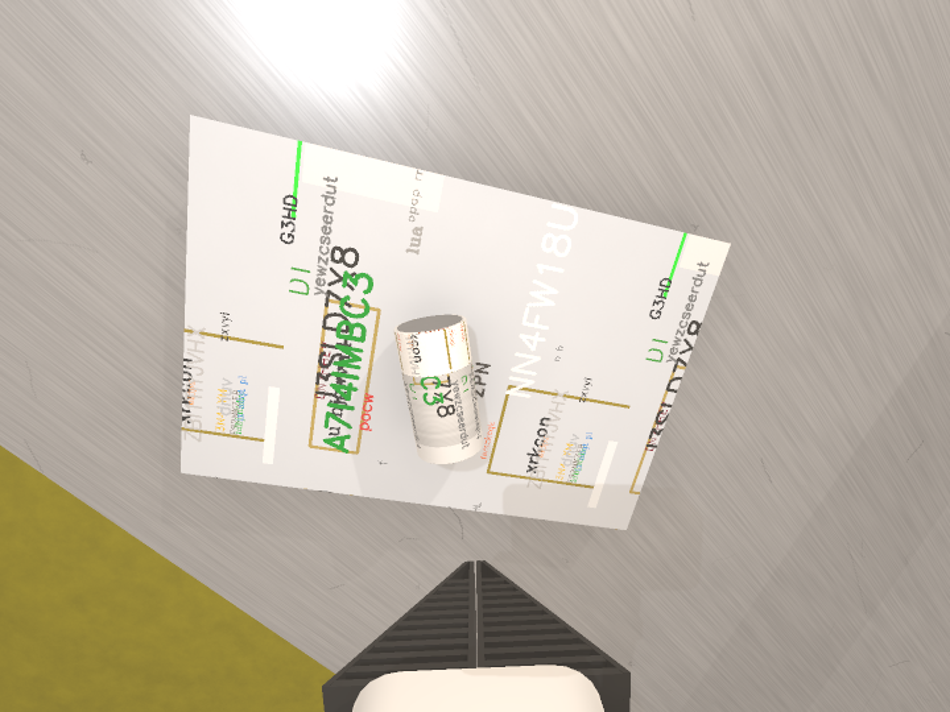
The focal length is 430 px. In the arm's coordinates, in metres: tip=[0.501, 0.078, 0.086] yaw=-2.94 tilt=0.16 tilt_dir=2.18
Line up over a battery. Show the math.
Battery: at (440, 388)
Going straight down, the gripper lands at: (467, 500)
Gap right in the picture ≈ -0.008 m
Gap up in the picture ≈ 0.064 m
Picture right, in the arm's axes = (cos(yaw), sin(yaw)) = (cos(-2.94), sin(-2.94)) = (-0.980, -0.200)
Picture up, in the arm's axes = (-sin(yaw), cos(yaw)) = (0.200, -0.980)
Move = gap right × picture right + gap up × picture up = -0.008 × (-0.980, -0.200) + 0.064 × (0.200, -0.980) = (0.021, -0.061) m
New position = tip + move = (0.501, 0.078) + (0.021, -0.061) = (0.522, 0.017) m
Length of the move = √(0.021² + (-0.061)²) = 0.065 m
Already lined up (within 0.02 m)? 0.065 ≥ 0.02, so no
